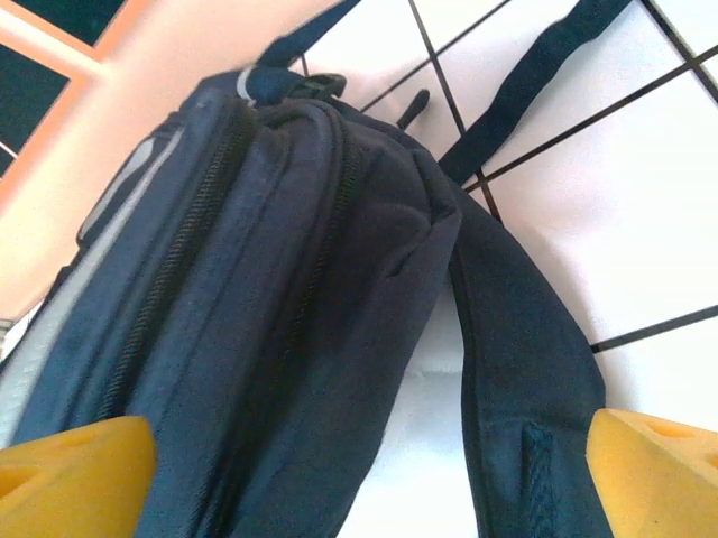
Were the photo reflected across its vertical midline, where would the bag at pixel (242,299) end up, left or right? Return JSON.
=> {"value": "right"}
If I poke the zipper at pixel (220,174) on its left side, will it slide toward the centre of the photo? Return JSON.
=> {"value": "yes"}
